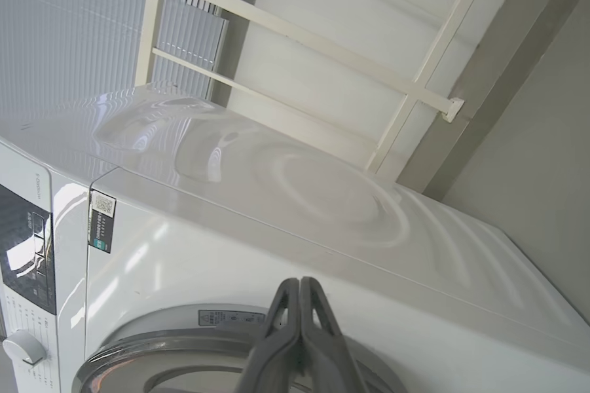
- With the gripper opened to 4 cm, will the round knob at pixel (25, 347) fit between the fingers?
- no
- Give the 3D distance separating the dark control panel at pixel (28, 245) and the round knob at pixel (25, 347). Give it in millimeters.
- 179 mm
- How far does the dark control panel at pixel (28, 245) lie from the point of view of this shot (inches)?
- 13.4 in
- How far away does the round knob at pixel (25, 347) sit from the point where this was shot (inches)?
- 16.7 in
